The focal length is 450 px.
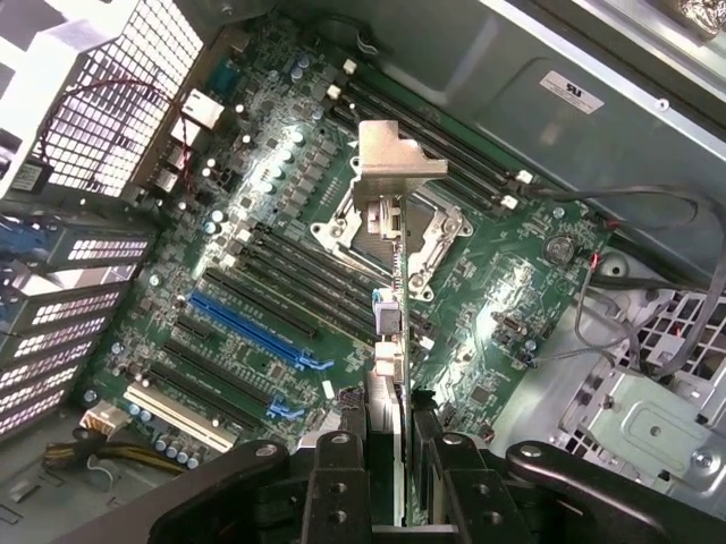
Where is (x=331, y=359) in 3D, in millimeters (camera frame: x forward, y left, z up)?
(330, 22, -61)

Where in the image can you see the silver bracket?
(390, 169)

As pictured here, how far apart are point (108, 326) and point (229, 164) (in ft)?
0.487

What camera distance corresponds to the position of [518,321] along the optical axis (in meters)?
0.332

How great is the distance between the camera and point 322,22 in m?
0.294

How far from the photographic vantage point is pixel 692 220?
25.6 centimetres

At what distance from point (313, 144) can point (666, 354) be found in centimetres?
28.8

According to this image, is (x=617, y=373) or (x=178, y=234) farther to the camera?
(x=178, y=234)

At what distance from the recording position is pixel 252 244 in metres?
0.317

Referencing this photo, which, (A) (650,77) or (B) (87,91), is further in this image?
(B) (87,91)

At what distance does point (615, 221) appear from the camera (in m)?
0.321

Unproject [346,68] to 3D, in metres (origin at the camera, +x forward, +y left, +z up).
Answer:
(0.298, 0.010, 0.140)

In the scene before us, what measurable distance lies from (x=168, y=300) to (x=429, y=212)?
0.201m

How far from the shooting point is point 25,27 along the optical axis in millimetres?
305

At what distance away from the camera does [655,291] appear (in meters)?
0.348

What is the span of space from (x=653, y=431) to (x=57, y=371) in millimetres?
373

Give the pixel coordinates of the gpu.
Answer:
(395, 340)

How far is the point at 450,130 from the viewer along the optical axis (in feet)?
1.053

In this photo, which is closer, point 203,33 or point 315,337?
point 203,33
